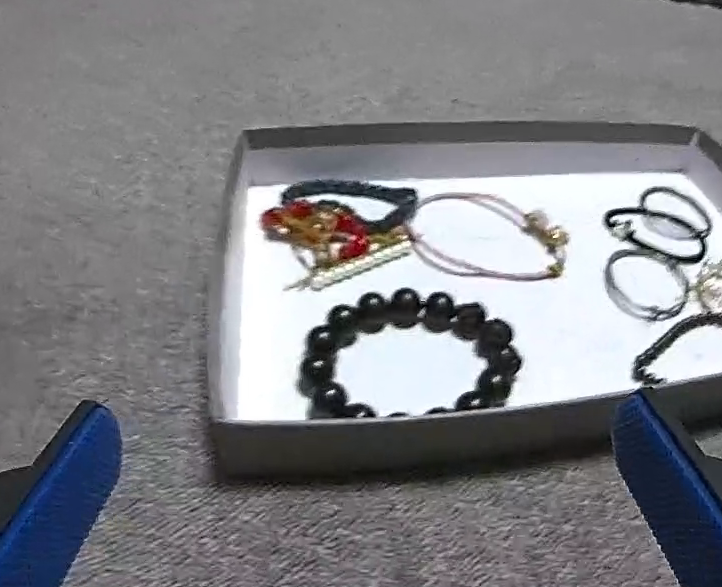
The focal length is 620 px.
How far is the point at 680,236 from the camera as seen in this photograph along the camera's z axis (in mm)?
317

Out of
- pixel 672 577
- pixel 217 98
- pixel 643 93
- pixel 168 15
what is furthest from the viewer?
pixel 168 15

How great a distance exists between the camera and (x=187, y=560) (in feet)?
0.600

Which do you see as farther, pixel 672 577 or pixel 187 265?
pixel 187 265

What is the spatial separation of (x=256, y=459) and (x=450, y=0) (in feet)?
1.822

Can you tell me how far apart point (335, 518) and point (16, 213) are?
0.796 feet

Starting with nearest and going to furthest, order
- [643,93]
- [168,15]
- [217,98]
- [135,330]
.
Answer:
[135,330], [217,98], [643,93], [168,15]

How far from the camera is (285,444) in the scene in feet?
0.642

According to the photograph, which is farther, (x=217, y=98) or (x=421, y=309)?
(x=217, y=98)

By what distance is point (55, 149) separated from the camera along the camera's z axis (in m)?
0.353

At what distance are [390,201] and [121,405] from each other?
17.9cm

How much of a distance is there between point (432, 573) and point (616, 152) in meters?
0.281

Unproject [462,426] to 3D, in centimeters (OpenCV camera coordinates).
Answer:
(3.3, 4.4, 19.6)

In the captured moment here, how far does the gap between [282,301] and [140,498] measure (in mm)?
113

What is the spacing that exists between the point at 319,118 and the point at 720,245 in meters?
0.267

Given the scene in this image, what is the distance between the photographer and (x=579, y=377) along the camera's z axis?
0.248 metres

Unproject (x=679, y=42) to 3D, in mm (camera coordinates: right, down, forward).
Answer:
(357, -272, 579)

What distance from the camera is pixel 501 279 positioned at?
0.961 feet

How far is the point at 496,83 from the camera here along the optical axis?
0.454 meters

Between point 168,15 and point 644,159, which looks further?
point 168,15

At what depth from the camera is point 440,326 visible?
26.6 centimetres

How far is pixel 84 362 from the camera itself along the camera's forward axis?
0.791ft

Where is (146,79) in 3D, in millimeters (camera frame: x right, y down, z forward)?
(-164, -159, 428)
